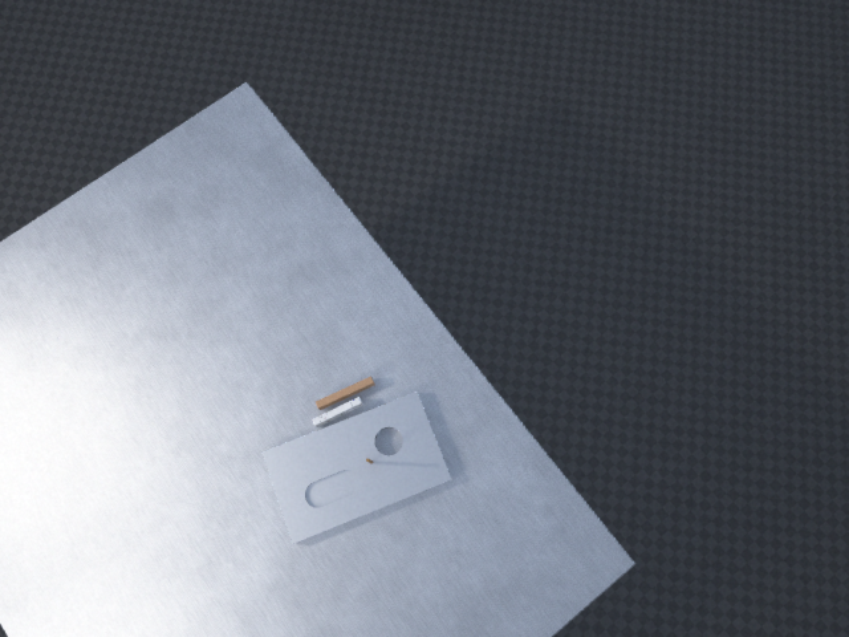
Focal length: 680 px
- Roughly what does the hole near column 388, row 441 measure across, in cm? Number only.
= 3.5
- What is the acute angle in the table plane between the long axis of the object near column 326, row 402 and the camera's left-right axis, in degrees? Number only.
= 25
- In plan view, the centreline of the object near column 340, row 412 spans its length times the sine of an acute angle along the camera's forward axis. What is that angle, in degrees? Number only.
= 26
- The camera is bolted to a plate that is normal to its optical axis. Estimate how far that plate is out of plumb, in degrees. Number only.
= 76
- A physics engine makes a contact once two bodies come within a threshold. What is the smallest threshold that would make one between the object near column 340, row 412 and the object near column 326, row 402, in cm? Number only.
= 0.9
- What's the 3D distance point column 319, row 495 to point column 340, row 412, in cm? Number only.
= 10.5
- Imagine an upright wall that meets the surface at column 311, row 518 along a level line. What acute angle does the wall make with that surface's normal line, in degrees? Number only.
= 0
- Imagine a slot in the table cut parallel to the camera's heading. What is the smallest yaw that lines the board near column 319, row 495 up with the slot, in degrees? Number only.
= 68
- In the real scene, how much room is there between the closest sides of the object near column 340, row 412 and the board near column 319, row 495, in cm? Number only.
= 0.6
